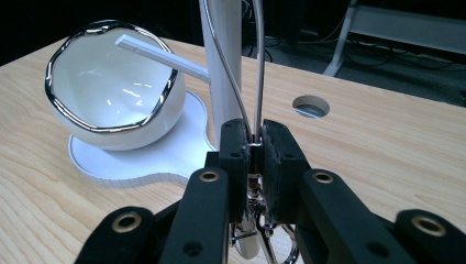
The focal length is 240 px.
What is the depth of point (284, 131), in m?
0.10
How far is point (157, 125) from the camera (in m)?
0.24
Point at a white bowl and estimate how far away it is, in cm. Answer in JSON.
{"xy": [115, 92], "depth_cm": 28.8}
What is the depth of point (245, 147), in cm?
8.9
